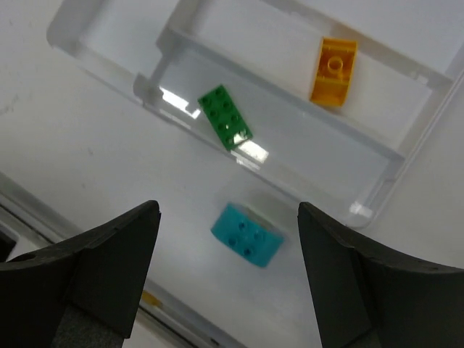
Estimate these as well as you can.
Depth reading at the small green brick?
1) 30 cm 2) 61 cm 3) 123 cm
1

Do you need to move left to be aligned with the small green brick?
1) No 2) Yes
2

